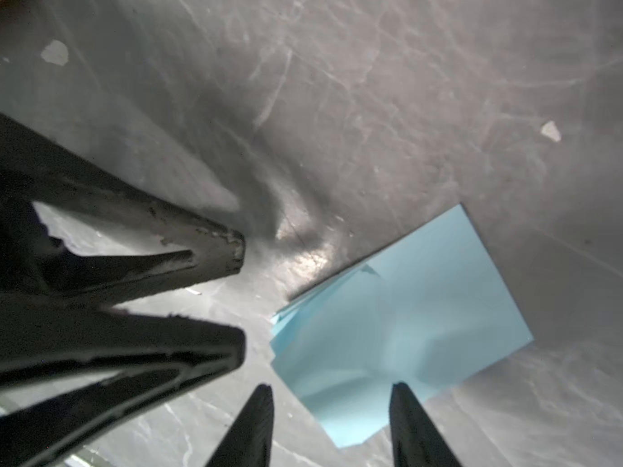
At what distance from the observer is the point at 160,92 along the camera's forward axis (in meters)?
0.112

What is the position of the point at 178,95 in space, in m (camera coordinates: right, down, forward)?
(-0.048, -0.047, 0.111)

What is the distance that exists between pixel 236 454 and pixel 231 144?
87 mm

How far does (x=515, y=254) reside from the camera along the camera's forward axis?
9.6 cm

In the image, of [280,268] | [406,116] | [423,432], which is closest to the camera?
[423,432]

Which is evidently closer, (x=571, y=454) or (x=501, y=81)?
(x=501, y=81)

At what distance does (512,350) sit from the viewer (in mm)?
104

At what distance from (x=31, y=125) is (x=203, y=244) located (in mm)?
103

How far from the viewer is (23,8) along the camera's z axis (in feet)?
0.387

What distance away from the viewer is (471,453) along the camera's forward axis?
118 millimetres

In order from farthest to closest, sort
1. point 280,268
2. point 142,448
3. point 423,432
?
point 142,448, point 280,268, point 423,432

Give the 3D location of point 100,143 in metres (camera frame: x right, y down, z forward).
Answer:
(-0.085, -0.034, 0.125)

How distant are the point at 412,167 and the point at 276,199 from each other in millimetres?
48

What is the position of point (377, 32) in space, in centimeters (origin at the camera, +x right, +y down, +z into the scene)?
(2.0, -5.6, 9.0)

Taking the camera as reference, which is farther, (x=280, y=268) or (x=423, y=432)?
(x=280, y=268)

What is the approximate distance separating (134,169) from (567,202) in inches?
5.99

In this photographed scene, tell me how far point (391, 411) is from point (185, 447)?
0.400 ft

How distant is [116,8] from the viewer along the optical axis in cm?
10.9

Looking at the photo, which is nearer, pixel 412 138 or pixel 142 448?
pixel 412 138

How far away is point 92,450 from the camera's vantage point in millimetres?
179

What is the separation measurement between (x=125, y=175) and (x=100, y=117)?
2.2 cm

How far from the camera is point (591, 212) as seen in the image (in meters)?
0.087

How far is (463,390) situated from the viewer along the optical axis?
0.112 metres
